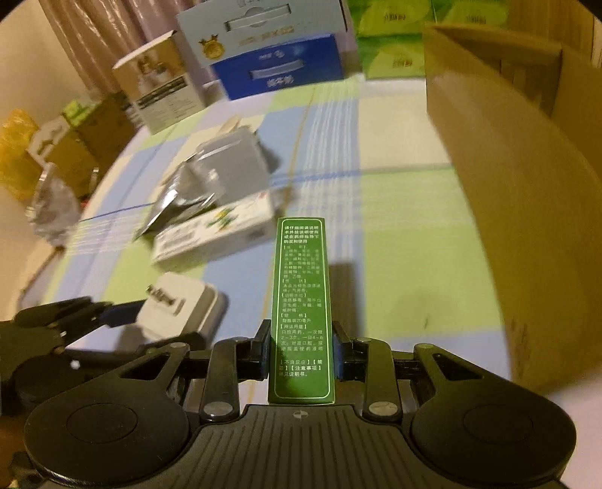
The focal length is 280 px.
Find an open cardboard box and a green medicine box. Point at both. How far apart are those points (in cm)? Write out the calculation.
Open cardboard box: at (527, 188), depth ~ 10.5 cm
Green medicine box: at (302, 301), depth ~ 11.8 cm
Gap in the image plane ~ 12.7 cm
Depth gap = 11.8 - 10.5 = 1.3 cm
Distance = sqrt(gap in the image plane**2 + depth gap**2) = sqrt(12.7**2 + 1.3**2) = 12.8 cm
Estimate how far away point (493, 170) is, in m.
0.145
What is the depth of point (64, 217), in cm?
83.3
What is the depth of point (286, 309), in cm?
11.6
